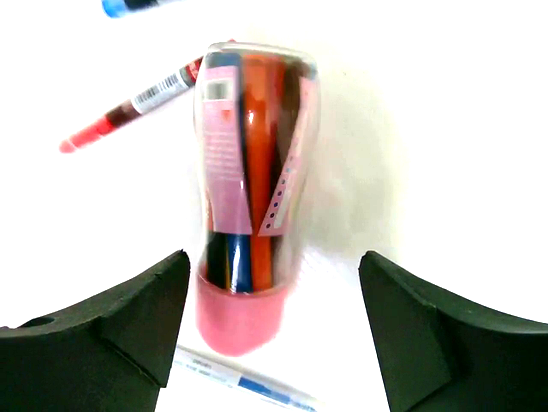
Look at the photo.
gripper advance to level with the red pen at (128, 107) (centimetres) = 7
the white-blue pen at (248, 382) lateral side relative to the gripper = left
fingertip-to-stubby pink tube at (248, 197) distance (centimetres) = 4
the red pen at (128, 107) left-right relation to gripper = left
